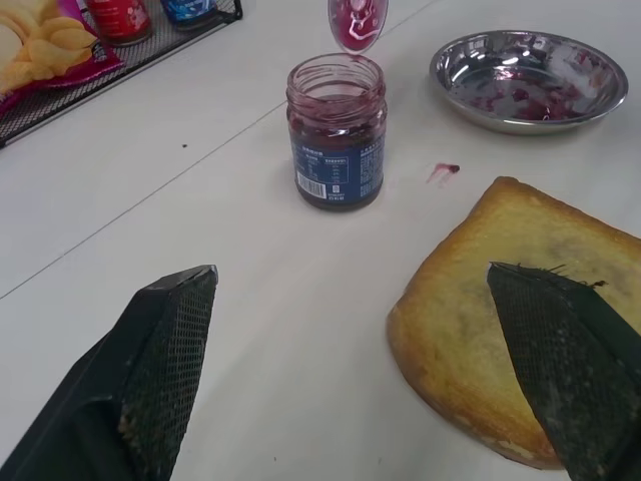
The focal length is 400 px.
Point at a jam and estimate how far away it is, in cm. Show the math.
Position in the image: (338, 149)
Edges: (337, 53), (337, 209)
Size in pixels = 209 - 53 = 156 px
Physical size ≈ 8.9 cm
Distance from the camera = focal length × physical size / size in pixels = 400 × 8.9 / 156 = 22.8 cm
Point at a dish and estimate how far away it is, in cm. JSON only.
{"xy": [531, 79], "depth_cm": 33.2}
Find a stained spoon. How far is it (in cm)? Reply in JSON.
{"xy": [357, 20], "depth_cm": 20.9}
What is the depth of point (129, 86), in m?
0.382
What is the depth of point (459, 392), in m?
0.161
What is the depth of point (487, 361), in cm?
16.8
